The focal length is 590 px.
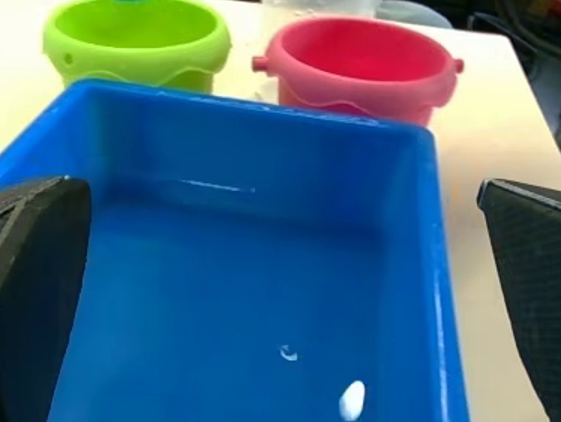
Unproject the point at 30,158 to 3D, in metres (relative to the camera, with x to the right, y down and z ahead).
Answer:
(-0.115, -0.024, 0.265)

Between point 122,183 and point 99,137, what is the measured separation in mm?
32

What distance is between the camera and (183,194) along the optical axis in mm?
349

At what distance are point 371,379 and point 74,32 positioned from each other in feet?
0.89

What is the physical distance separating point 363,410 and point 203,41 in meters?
0.23

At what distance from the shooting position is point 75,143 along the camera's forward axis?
12.19 inches

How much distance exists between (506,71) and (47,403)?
0.63m

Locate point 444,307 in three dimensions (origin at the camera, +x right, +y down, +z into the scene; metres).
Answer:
(0.057, 0.034, 0.208)

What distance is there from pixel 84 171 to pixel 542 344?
0.28m

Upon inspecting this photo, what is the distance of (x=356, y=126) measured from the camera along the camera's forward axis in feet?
1.02

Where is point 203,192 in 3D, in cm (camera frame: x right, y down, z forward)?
(-4.6, -1.0, 34.6)

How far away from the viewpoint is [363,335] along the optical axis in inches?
10.74

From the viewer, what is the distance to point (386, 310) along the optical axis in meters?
0.28

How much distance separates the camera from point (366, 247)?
330mm

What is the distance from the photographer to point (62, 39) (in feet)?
1.08

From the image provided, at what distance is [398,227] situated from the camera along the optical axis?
298mm

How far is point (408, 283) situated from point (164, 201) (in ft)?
0.55

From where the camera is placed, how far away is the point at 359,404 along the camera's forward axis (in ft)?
0.79
